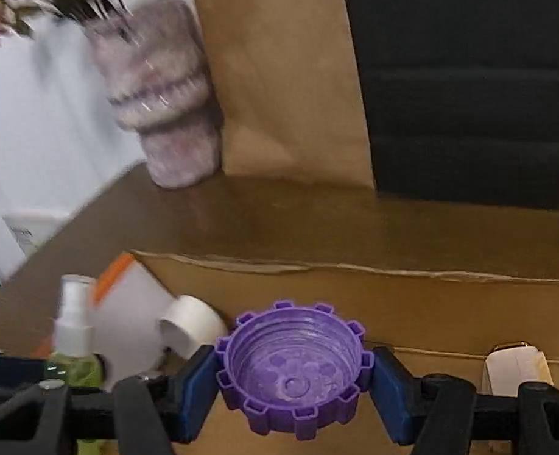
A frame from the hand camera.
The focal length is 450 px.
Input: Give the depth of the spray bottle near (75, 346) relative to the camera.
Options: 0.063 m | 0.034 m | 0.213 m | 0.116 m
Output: 0.213 m
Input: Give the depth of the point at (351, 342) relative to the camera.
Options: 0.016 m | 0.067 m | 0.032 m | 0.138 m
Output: 0.138 m
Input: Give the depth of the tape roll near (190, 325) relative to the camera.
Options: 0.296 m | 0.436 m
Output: 0.296 m
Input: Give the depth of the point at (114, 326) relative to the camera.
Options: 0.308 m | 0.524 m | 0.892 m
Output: 0.308 m
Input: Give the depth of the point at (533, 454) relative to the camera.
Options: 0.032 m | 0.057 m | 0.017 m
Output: 0.057 m
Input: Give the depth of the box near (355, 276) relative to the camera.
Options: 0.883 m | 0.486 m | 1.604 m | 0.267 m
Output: 0.267 m
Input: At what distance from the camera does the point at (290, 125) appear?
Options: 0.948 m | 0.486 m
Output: 0.486 m
